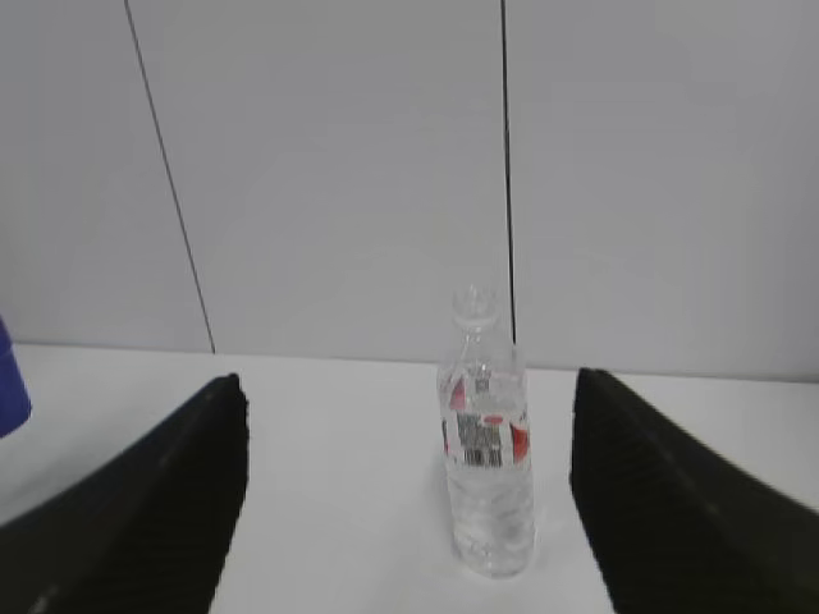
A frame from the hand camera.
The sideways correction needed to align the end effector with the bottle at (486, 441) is 2.1 inches right.
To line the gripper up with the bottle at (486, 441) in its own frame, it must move 6.9 inches down.
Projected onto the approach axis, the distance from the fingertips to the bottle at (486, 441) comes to 8.2 inches.
